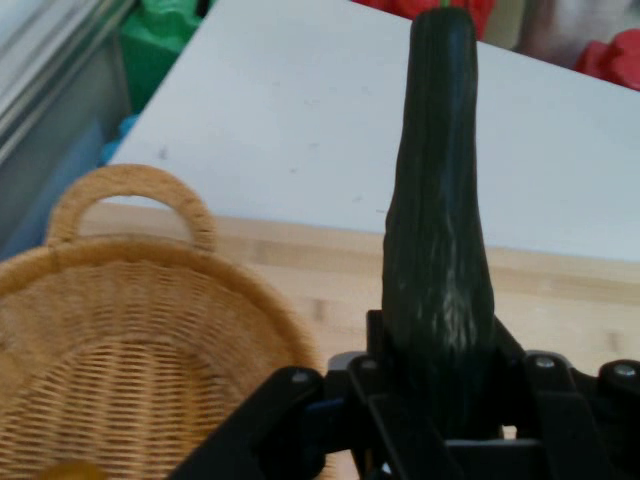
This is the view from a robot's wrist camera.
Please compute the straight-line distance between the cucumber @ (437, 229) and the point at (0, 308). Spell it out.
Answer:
Thirty-five centimetres.
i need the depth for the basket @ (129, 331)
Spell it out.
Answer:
Forty-five centimetres.
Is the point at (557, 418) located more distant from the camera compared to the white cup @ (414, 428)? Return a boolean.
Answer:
No white cup visible.
